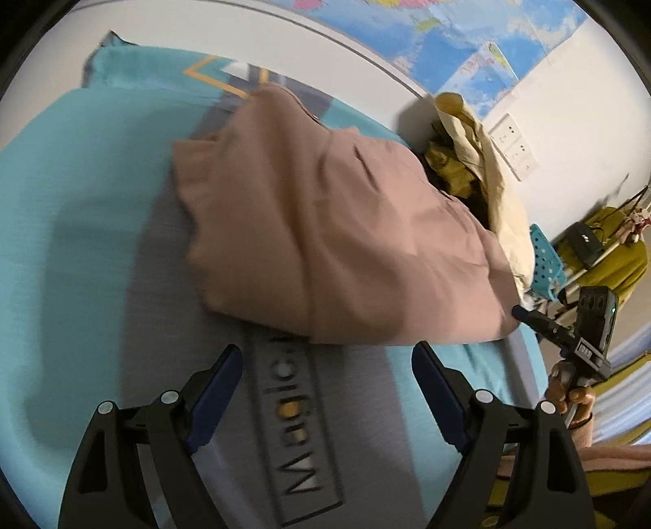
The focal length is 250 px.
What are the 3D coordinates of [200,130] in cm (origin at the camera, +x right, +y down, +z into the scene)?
(-11.8, -14.0, 18.8)

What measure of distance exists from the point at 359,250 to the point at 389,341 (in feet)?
0.179

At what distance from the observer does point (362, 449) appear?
0.370ft

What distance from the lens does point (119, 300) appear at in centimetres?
8.8

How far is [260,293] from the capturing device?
0.366 ft

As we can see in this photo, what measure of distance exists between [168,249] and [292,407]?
10.4 cm

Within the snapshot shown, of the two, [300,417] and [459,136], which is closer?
[300,417]

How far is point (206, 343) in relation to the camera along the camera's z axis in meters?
0.105

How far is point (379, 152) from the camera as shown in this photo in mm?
228

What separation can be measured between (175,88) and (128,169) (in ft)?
0.677

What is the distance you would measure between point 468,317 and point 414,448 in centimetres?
12.0

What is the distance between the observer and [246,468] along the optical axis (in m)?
0.082

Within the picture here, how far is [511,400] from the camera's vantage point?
0.241 m

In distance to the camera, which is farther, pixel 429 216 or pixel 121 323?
pixel 429 216

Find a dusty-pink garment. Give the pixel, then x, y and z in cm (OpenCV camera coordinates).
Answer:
[334, 228], at (0.5, -2.7, 13.7)

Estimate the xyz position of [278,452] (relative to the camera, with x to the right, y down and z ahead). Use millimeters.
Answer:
(-21, 79, 93)

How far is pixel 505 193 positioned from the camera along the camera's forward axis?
340 mm

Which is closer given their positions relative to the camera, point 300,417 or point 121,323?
point 121,323
